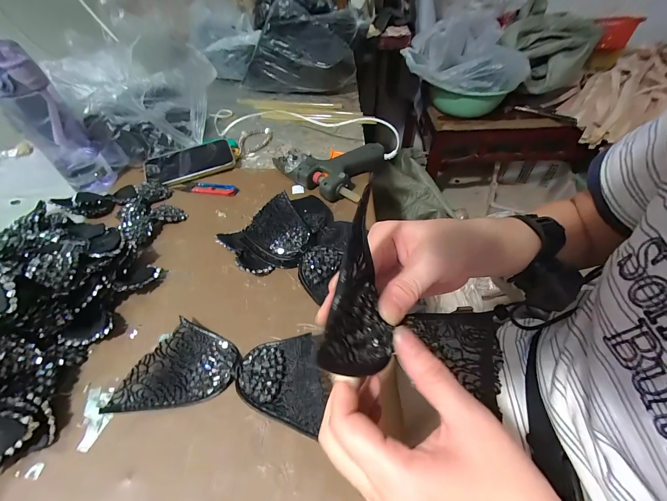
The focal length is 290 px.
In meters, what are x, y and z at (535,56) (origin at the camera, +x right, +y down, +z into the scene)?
(0.721, -0.691, 1.049)

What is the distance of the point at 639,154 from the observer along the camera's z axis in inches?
9.85

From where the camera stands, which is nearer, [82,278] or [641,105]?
[82,278]

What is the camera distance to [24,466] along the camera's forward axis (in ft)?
0.86

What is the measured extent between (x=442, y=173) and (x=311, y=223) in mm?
1407

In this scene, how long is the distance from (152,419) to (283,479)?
139 millimetres

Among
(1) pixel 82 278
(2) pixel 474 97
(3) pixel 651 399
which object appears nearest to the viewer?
(3) pixel 651 399

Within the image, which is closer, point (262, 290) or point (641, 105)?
point (262, 290)

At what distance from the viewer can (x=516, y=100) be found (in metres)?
1.16

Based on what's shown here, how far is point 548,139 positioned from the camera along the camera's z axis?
1.17 metres

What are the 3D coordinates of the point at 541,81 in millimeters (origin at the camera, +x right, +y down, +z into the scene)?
(801, -649, 1131)

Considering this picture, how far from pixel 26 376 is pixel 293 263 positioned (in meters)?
0.29

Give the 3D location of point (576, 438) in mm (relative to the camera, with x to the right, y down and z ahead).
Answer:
(209, 162, 252)

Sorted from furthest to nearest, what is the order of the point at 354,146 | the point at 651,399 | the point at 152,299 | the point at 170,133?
the point at 354,146 → the point at 170,133 → the point at 152,299 → the point at 651,399

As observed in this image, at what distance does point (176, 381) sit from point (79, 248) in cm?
21.5

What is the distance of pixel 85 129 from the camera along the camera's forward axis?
0.49 m

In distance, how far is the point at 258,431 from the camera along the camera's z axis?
10.97 inches

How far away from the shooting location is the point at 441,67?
3.159 ft

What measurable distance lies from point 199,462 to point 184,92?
0.59 meters

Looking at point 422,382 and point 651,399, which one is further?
point 651,399

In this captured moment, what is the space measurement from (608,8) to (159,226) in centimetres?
167.1

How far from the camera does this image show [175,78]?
532mm

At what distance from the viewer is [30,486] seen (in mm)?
253
